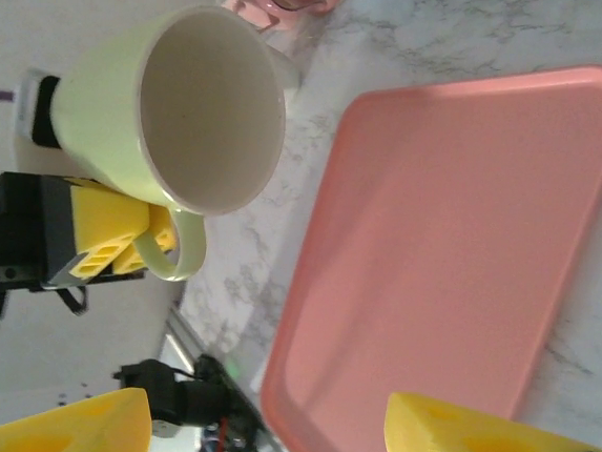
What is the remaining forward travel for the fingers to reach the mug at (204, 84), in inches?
approximately 5.0 in
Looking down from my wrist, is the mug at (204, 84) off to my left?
yes
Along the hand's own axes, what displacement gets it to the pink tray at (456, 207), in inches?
right by 5.8 in / down by 1.3 in / forward by 9.5 in
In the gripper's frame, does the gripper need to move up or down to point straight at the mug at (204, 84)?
up
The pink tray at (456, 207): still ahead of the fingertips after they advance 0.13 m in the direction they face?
yes
